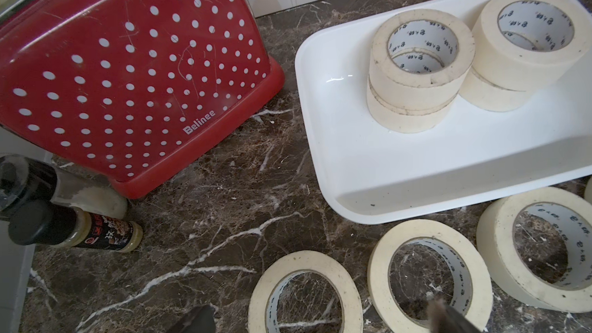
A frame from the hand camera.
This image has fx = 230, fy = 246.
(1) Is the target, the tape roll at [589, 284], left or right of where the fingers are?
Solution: right
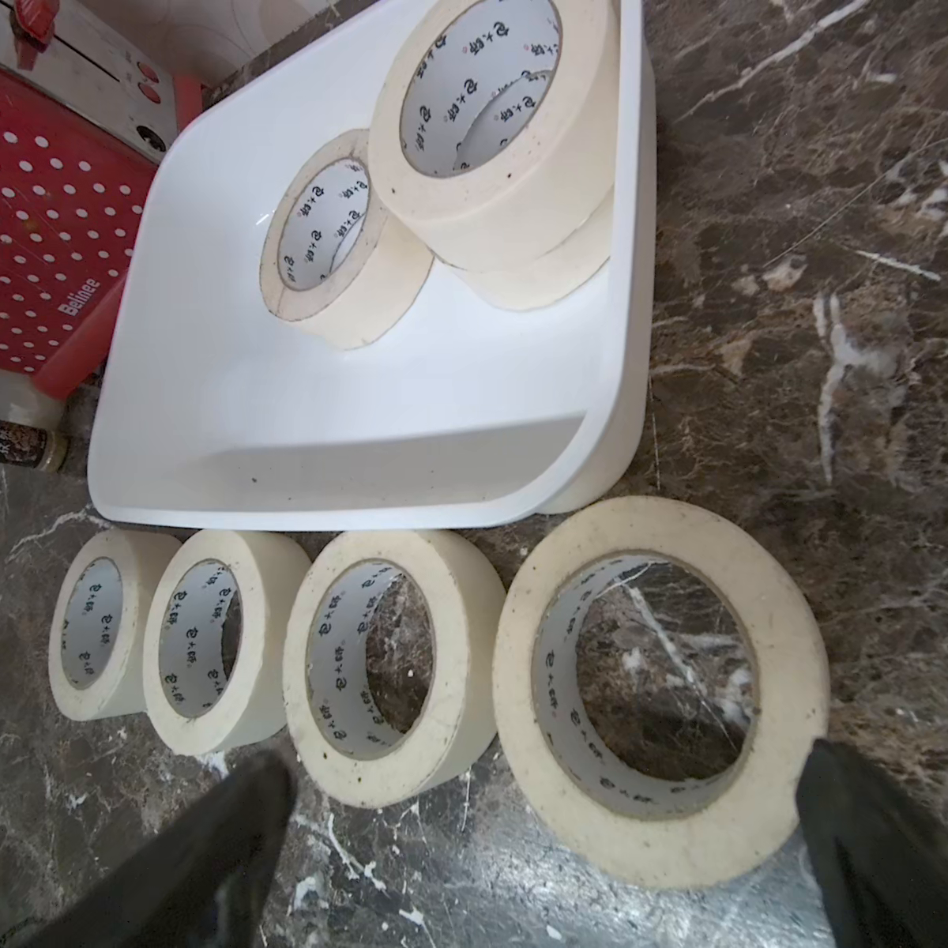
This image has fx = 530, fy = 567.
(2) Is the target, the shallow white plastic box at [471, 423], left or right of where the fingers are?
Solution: left
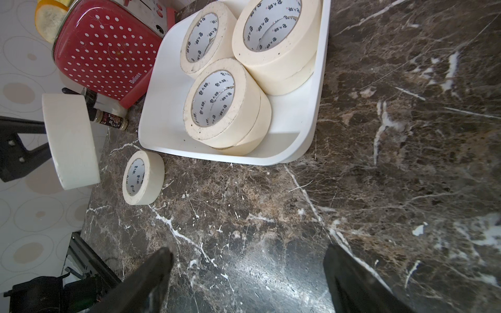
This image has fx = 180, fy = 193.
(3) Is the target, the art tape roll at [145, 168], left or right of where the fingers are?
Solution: left
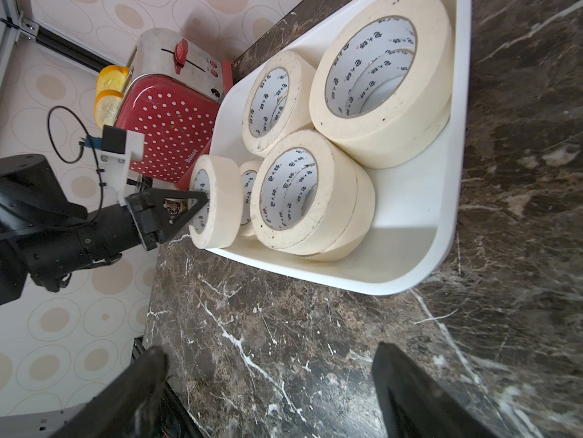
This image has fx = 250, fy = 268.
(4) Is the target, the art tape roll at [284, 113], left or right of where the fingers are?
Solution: right
